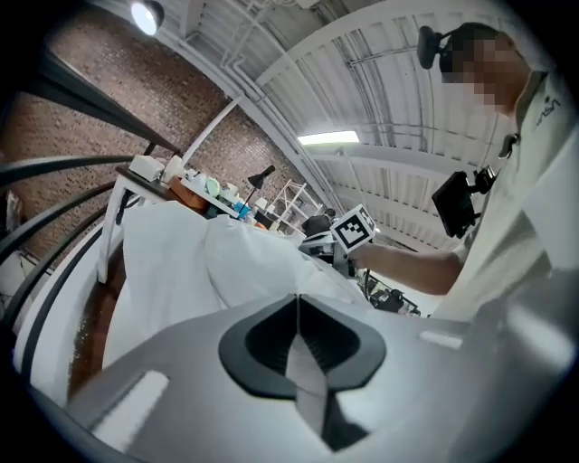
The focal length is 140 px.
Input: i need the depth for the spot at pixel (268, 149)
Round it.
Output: 285 cm
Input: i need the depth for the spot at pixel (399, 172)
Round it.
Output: 212 cm
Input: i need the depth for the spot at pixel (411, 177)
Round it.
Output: 200 cm
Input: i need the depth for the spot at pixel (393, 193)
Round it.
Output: 277 cm
